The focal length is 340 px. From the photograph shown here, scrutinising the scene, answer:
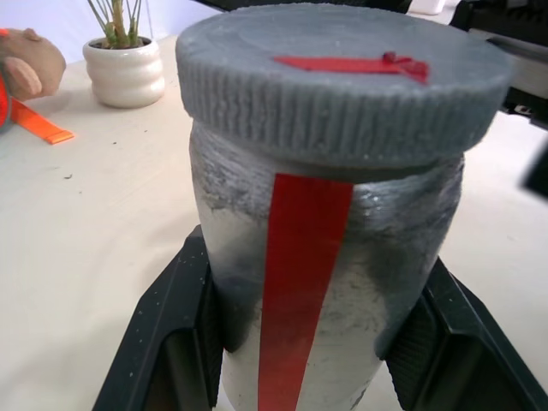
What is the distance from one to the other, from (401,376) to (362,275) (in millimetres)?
31

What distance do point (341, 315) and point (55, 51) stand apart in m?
0.54

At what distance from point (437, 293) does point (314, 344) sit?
2.5 centimetres

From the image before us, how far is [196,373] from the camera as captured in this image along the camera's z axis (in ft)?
0.20

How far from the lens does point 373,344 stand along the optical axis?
0.07 meters

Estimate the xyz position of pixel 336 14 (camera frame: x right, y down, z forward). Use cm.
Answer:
(1.2, -3.8, 6.9)

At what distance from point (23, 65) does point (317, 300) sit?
1.643 feet

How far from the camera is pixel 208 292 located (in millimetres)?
64

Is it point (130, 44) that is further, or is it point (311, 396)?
point (130, 44)

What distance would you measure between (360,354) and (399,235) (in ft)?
0.09

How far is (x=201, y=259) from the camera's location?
2.75 inches

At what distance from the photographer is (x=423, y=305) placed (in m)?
0.06

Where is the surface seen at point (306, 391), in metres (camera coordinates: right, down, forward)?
(0.006, 0.040, 0.071)

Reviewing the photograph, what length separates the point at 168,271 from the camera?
0.07 m

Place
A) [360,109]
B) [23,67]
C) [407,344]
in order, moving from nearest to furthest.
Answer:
[360,109]
[407,344]
[23,67]

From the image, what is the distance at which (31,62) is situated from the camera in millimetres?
420

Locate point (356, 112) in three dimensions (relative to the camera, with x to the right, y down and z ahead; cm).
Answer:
(1.1, -1.2, 4.6)

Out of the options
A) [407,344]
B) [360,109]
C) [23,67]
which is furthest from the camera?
[23,67]

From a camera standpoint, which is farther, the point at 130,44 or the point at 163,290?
the point at 130,44

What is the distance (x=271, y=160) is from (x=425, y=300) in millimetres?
40

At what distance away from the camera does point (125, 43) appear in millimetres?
475

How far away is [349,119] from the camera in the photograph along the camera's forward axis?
47mm
